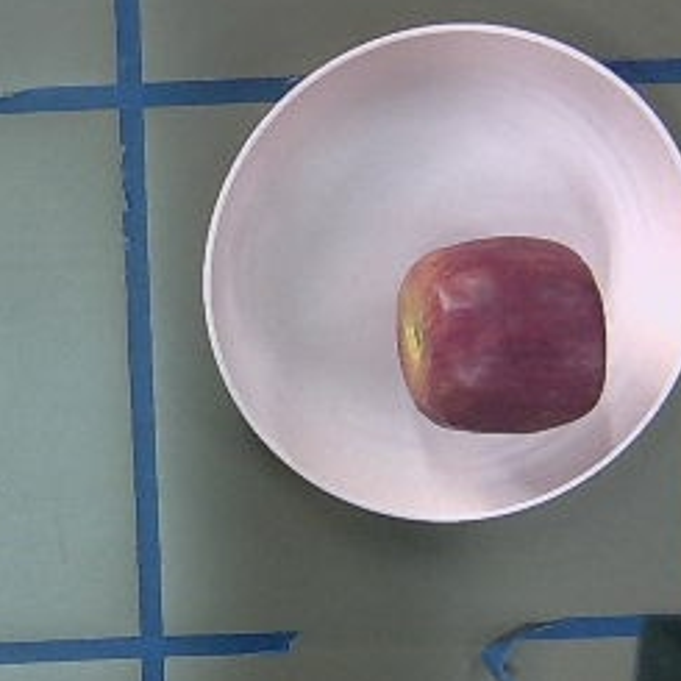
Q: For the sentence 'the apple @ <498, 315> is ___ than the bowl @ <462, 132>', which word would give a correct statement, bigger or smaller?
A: smaller
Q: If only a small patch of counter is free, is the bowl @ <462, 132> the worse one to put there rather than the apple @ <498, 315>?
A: yes
